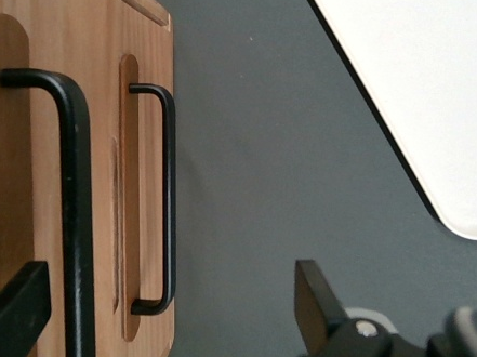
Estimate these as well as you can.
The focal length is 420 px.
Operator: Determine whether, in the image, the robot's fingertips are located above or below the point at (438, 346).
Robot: above
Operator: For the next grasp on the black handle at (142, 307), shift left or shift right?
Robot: left
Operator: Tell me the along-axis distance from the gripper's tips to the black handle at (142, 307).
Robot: around 138 millimeters
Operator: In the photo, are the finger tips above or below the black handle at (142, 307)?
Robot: above
